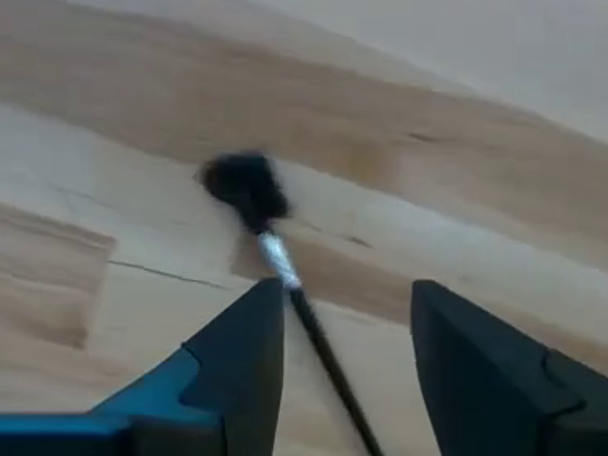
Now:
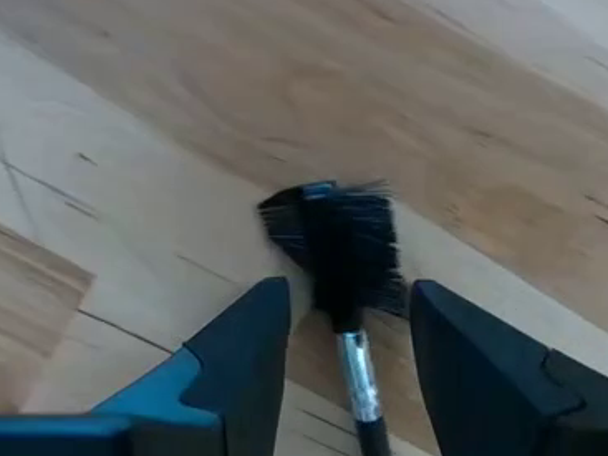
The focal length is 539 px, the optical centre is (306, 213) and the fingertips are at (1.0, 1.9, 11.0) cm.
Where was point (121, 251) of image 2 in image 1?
[127, 220]
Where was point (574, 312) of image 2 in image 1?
[407, 202]
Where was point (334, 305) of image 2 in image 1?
[255, 224]
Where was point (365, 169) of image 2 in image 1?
[252, 142]
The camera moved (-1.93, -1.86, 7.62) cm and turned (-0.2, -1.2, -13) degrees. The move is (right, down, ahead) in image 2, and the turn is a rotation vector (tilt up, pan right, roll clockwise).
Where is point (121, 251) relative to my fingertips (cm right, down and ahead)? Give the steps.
Same point in image 1: (127, 220)
Lens distortion: small
With the camera's turn undone = (127, 220) rotated by (0.2, 1.2, 13) degrees = (143, 179)
Shift in y = 179 - 251 = -72 px
Pixels from centre = 179 - 213 = -34 px
Depth = (focal length * move down - pixels from centre * move ahead) / shift = (539 * (-1.86) - (-34) * 7.62) / (-72) = (-1002.54 - (-259.08)) / (-72) = -743.46 / (-72) = 10.3 cm
Right of the camera = (x - centre x) * depth / focal length = (121 - 306) * 10.3 / 539 = -3.5 cm
Down from the camera = (y - centre y) * depth / focal length = (251 - 213) * 10.3 / 539 = 0.7 cm
From the fingertips = (right, down, depth) - fingertips = (-3.5, 0.7, 10.3) - (1.0, 1.9, 11.0) = (-4.5, -1.2, -0.7) cm
Would the fingertips close on that exact spot? maybe
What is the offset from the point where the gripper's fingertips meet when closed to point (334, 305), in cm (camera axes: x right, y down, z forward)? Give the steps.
Same point in image 1: (255, 224)
Lens distortion: small
With the camera's turn undone = (255, 224) rotated by (0.2, 1.2, 13) degrees = (265, 212)
Shift in y = 212 - 305 = -93 px
Pixels from centre = 212 - 213 = -1 px
Depth = (focal length * move down - pixels from centre * move ahead) / shift = (539 * (-1.86) - (-1) * 7.62) / (-93) = (-1002.54 - (-7.62)) / (-93) = -994.92 / (-93) = 10.7 cm
Right of the camera = (x - centre x) * depth / focal length = (334 - 306) * 10.7 / 539 = 0.6 cm
Down from the camera = (y - centre y) * depth / focal length = (305 - 213) * 10.7 / 539 = 1.8 cm
From the fingertips = (right, down, depth) - fingertips = (0.6, 1.8, 10.7) - (1.0, 1.9, 11.0) = (-0.4, -0.1, -0.3) cm
Would the fingertips close on that exact spot? yes
